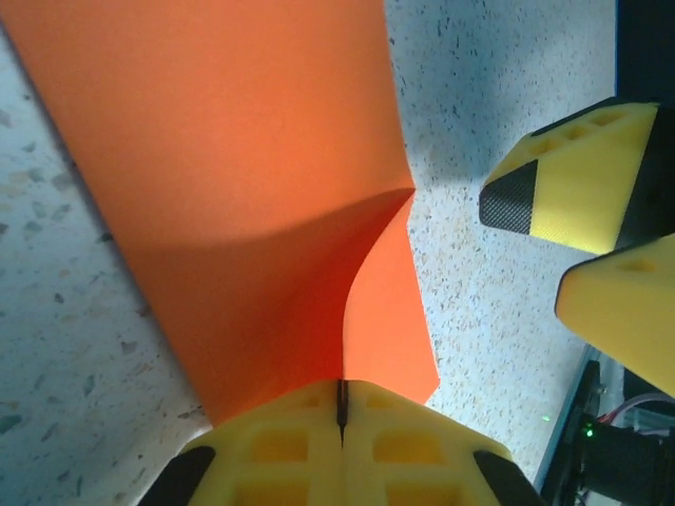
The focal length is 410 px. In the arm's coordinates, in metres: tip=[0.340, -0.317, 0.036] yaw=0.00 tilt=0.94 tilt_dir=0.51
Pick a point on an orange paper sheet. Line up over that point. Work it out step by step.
Orange paper sheet: pixel (230, 131)
Where the gripper would land: (280, 380)
Error right in the picture ≈ -0.014 m
Error up in the picture ≈ 0.062 m
Picture right, in the arm's axes = (cos(yaw), sin(yaw)) = (cos(0.00), sin(0.00)) = (1.000, 0.000)
Picture up, in the arm's axes = (-sin(yaw), cos(yaw)) = (0.000, 1.000)
Move = error right × picture right + error up × picture up = -0.014 × (1.000, 0.000) + 0.062 × (0.000, 1.000) = (-0.014, 0.062) m
Target = tip + move = (0.340, -0.317) + (-0.014, 0.062) = (0.326, -0.255) m
Length of the move = √((-0.014)² + 0.062²) = 0.064 m
Already lined up (within 0.02 m)? 0.064 ≥ 0.02, so no
